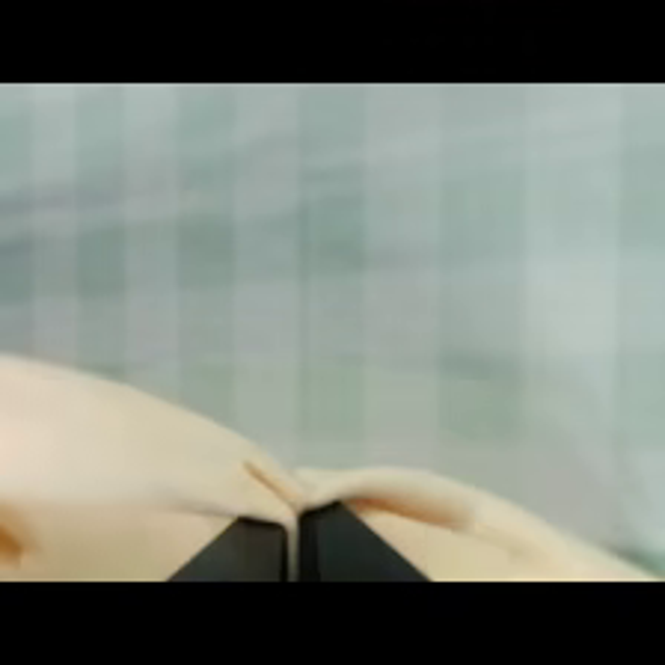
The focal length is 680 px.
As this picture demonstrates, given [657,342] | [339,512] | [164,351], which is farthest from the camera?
[164,351]

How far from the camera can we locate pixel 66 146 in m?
0.437

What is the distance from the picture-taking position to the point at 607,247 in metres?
0.298

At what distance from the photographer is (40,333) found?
1.510 feet

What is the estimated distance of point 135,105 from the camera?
0.410m

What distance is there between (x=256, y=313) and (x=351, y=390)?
0.231 feet

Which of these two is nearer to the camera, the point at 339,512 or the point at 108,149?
the point at 339,512

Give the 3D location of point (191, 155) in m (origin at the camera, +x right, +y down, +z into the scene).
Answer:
(-0.056, -0.124, 0.394)

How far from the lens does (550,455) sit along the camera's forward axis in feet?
1.028

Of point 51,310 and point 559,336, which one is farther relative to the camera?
point 51,310

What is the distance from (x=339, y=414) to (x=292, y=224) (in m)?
0.106

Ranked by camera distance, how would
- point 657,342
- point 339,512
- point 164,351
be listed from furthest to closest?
point 164,351 → point 657,342 → point 339,512

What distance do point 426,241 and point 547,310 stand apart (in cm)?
6.7

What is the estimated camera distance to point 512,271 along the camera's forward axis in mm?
317

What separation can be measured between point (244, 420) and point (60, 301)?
0.516ft

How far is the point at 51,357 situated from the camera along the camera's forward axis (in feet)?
1.498

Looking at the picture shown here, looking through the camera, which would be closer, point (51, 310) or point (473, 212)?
point (473, 212)

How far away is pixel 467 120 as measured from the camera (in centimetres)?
32.3

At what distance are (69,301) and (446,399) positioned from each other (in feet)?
0.836

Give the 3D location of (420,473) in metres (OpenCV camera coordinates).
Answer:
(0.066, 0.052, 0.343)

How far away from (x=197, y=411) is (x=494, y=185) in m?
0.206

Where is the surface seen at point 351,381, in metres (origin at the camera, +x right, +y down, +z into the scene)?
(0.033, 0.006, 0.358)

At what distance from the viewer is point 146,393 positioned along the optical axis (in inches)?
16.59
